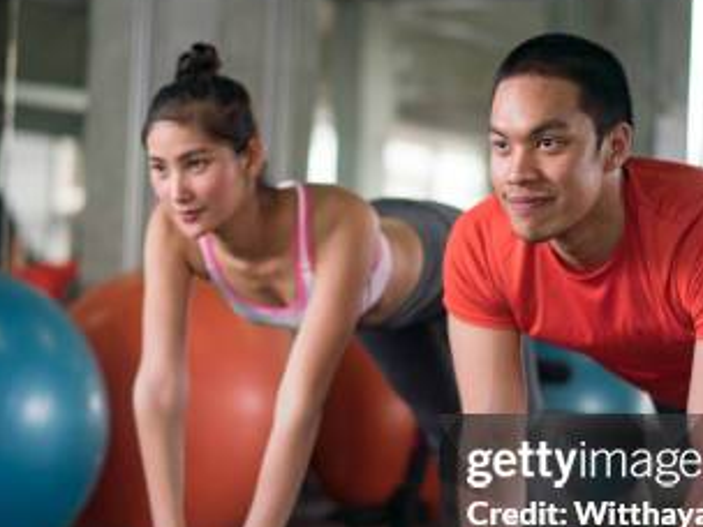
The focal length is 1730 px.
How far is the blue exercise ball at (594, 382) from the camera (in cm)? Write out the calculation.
Opposite edges: (538, 390), (649, 399)
True span ≈ 35.1 cm
Span in pixels = √((649 - 538)² + (399 - 390)²) = 111 px
Depth = focal length · true span / span in pixels = 1730 · 35.1 / 111 = 547.1 cm
